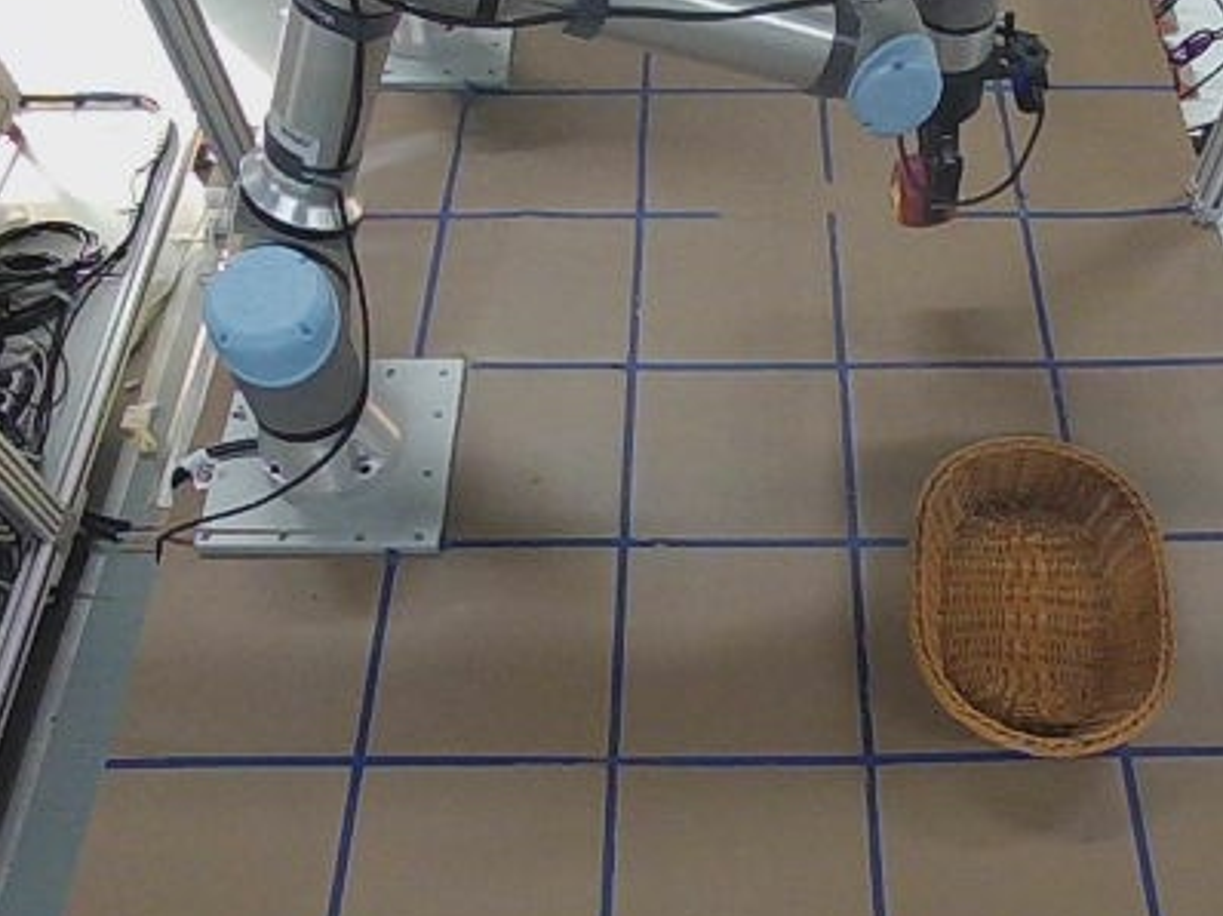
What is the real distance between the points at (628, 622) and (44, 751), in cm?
136.1
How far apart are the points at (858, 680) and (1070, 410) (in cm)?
41.8
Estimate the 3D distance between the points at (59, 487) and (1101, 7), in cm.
188.7
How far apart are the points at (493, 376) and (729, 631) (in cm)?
42.8
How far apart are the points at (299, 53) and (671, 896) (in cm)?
78.7
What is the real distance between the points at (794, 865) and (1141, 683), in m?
0.357
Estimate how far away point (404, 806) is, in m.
1.044
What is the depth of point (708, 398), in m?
1.276
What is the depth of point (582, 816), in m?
1.036
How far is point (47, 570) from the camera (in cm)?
194.7
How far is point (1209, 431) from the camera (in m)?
1.247
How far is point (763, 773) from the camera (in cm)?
105.6
